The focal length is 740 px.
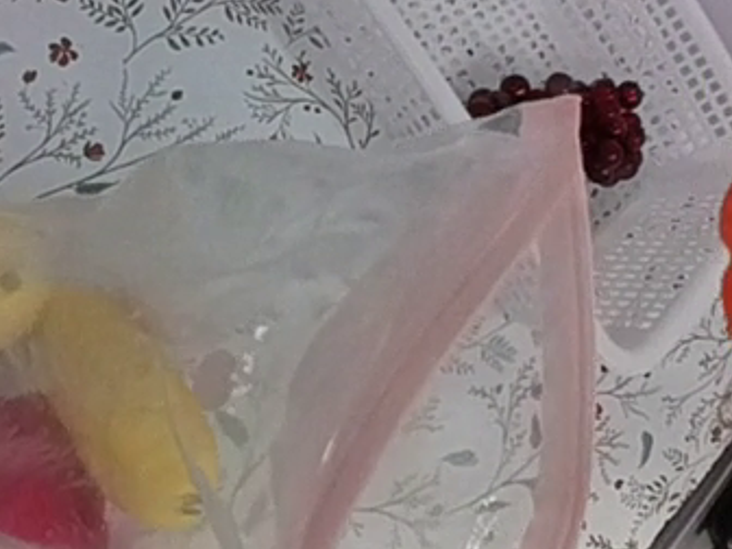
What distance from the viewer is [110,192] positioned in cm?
36.4

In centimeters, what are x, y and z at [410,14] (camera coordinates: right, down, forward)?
(3.2, -17.5, 48.2)

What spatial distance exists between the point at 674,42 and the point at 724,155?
89mm

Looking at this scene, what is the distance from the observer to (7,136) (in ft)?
1.136

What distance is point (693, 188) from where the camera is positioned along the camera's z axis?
481 mm

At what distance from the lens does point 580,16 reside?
531 mm

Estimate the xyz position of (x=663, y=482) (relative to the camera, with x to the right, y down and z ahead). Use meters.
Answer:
(0.225, 0.156, 0.516)

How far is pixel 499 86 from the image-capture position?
0.499 metres

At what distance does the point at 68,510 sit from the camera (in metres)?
0.240

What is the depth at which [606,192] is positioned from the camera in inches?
20.77

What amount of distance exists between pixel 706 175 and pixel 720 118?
0.048 metres

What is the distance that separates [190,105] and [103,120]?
2.00 inches

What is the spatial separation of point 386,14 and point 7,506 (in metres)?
0.272

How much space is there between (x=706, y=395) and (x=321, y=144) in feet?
1.221

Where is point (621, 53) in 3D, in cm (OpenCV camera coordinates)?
(19.7, -16.5, 52.6)

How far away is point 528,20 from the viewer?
534 mm

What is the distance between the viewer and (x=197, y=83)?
40.2cm

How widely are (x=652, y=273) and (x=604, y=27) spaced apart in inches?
8.08
